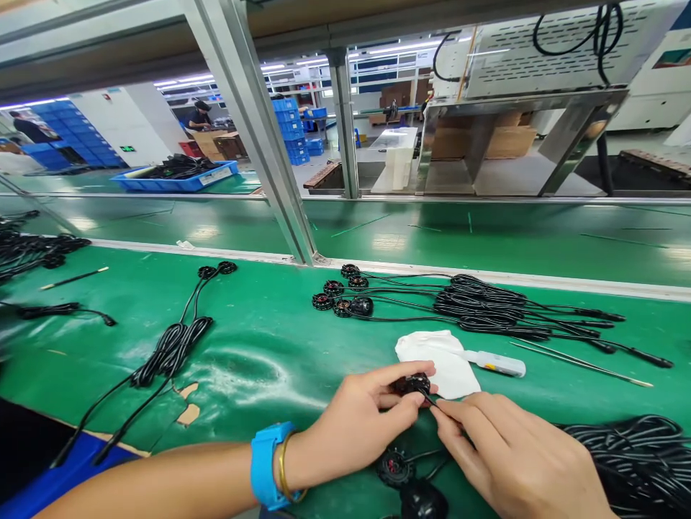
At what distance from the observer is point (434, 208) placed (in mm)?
733

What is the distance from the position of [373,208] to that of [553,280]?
1.741ft

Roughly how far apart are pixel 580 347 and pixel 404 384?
268 millimetres

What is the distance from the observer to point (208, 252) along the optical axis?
599mm

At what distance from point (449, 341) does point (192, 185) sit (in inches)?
50.37

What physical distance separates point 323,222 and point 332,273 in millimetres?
281

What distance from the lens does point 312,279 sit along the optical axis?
1.557ft

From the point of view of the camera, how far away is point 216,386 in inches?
11.97

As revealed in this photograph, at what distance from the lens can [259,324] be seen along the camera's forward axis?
15.27 inches

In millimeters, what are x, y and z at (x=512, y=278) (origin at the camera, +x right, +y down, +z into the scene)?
(312, 45, 424)

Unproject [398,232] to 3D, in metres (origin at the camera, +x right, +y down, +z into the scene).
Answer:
(0.184, -0.126, 0.786)

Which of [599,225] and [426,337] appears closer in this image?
[426,337]

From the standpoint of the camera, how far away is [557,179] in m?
0.645

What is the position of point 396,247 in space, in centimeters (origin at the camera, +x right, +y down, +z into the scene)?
(17.5, -5.7, 77.4)

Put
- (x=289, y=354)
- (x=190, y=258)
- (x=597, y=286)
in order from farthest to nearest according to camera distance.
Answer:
1. (x=190, y=258)
2. (x=597, y=286)
3. (x=289, y=354)

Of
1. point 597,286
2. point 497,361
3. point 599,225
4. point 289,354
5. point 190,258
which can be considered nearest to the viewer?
point 497,361

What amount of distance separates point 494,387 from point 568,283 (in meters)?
0.289

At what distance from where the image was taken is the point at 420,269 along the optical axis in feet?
1.531

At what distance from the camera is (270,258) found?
1.795ft

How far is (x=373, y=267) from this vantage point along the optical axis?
1.580 ft

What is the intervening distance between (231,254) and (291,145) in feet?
12.556

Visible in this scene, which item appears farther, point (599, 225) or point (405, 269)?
point (599, 225)
